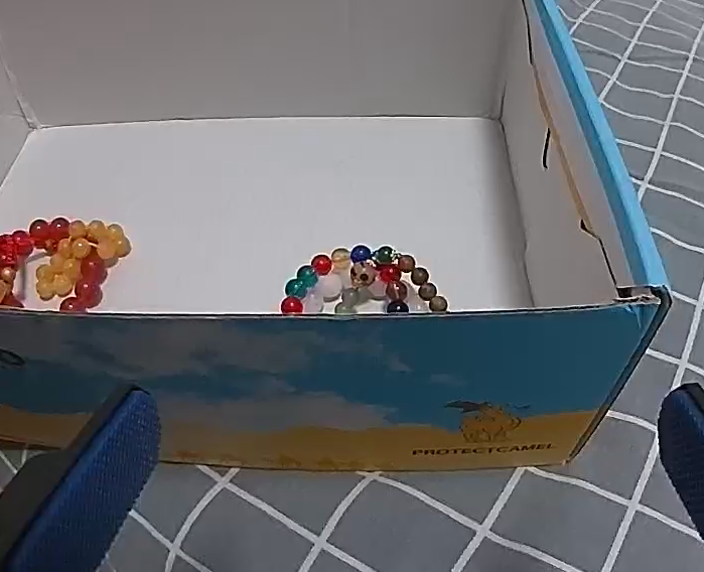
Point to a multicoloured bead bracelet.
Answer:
(365,281)

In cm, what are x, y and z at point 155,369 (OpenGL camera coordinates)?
(-5.8, -2.5, -17.5)

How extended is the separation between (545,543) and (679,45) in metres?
0.41

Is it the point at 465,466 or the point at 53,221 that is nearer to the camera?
the point at 465,466

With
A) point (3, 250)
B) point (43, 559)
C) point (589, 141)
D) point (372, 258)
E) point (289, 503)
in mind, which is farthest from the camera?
point (3, 250)

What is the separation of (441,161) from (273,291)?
0.12m

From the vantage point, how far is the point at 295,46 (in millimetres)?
338

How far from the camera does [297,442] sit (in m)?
0.22

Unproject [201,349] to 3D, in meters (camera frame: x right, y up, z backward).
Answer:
(-0.041, -0.018, -0.165)

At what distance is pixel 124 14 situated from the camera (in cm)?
32.2

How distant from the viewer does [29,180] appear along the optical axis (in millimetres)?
358

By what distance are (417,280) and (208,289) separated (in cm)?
10.3

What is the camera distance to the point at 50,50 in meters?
0.34

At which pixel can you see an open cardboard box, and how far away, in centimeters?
[239, 392], 18.6 centimeters

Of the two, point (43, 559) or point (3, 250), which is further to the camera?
point (3, 250)

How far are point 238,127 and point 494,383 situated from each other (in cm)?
26.1

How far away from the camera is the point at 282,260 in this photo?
1.016 ft

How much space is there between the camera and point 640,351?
0.17 metres

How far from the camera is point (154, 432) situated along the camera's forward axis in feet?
0.38
